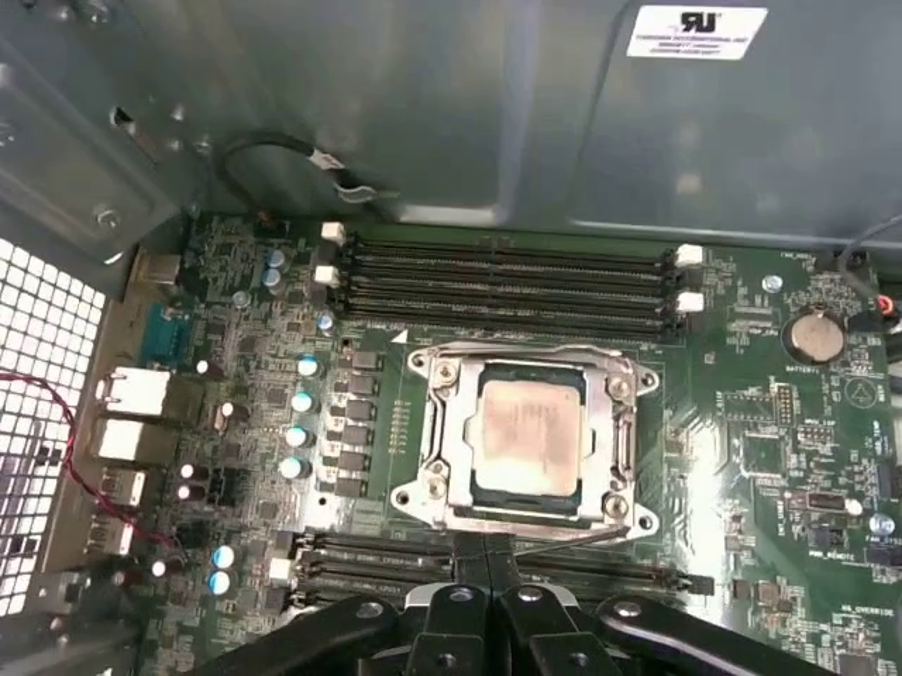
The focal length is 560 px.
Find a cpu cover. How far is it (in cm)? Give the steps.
Pixel: (622, 421)
Opposite edges: (522, 536), (532, 345)
Size in the image = sqrt((532 - 522)^2 + (536 - 345)^2) = 191 px
Actual size: about 7.5 cm
Distance from the camera = focal length * actual size / size in the image = 560 * 7.5 / 191 = 22.0 cm
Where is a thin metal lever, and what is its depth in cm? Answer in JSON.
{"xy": [601, 535], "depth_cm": 21.1}
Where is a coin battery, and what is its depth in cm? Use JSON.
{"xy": [816, 335], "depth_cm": 22.3}
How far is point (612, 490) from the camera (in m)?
0.212
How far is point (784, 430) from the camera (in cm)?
22.0
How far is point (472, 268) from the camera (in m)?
0.241
